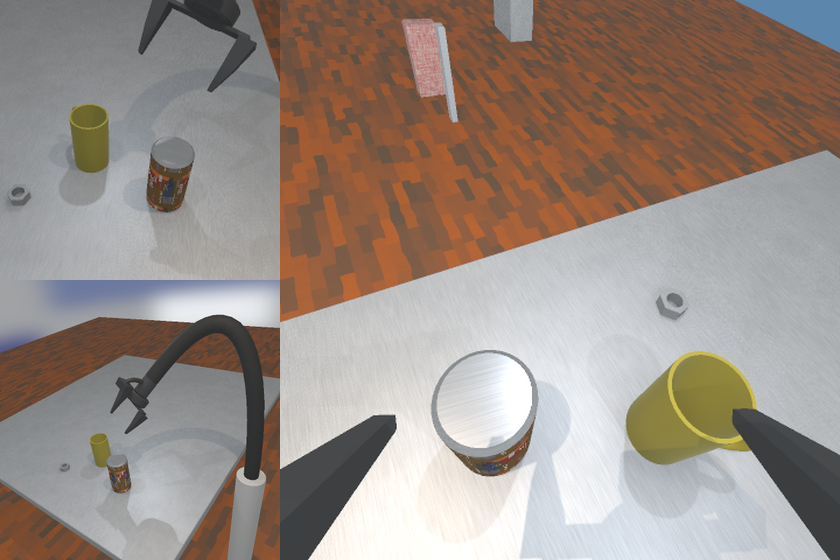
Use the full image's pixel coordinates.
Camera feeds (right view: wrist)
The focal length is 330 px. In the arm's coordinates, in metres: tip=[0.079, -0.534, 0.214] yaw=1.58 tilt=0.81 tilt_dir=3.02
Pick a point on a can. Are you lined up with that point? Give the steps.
Can: at (486, 411)
Spot straight below the gripper: (532, 481)
Gap right in the image ≈ -0.034 m
Gap up in the image ≈ 0.027 m
Image right, in the arm's axes = (cos(yaw), sin(yaw)) = (cos(1.58), sin(1.58)) = (-0.009, 1.000)
Image up, in the arm's axes = (-sin(yaw), cos(yaw)) = (-1.000, -0.009)
Move = gap right × image right + gap up × image up = -0.034 × (-0.009, 1.000) + 0.027 × (-1.000, -0.009) = (-0.027, -0.034) m
Target = tip + move = (0.079, -0.534) + (-0.027, -0.034) = (0.052, -0.568) m
Length of the move = √((-0.027)² + (-0.034)²) = 0.043 m
Lined up (within 0.02 m)? 0.043 ≥ 0.02, so no
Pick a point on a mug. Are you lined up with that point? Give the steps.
Mug: at (700, 403)
Spot straight below the gripper: (532, 481)
Gap right in the image ≈ 0.150 m
Gap up in the image ≈ 0.056 m
Image right, in the arm's axes = (cos(yaw), sin(yaw)) = (cos(1.58), sin(1.58)) = (-0.009, 1.000)
Image up, in the arm's axes = (-sin(yaw), cos(yaw)) = (-1.000, -0.009)
Move = gap right × image right + gap up × image up = 0.150 × (-0.009, 1.000) + 0.056 × (-1.000, -0.009) = (-0.057, 0.149) m
Target = tip + move = (0.079, -0.534) + (-0.057, 0.149) = (0.022, -0.385) m
Length of the move = √((-0.057)² + 0.149²) = 0.160 m
Lined up (within 0.02 m)? 0.160 ≥ 0.02, so no
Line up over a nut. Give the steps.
Nut: at (674, 299)
Spot straight below the gripper: (532, 481)
Gap right in the image ≈ 0.170 m
Gap up in the image ≈ 0.192 m
Image right, in the arm's axes = (cos(yaw), sin(yaw)) = (cos(1.58), sin(1.58)) = (-0.009, 1.000)
Image up, in the arm's axes = (-sin(yaw), cos(yaw)) = (-1.000, -0.009)
Move = gap right × image right + gap up × image up = 0.170 × (-0.009, 1.000) + 0.192 × (-1.000, -0.009) = (-0.194, 0.168) m
Target = tip + move = (0.079, -0.534) + (-0.194, 0.168) = (-0.115, -0.366) m
Length of the move = √((-0.194)² + 0.168²) = 0.257 m
Already lined up (within 0.02 m)? 0.257 ≥ 0.02, so no
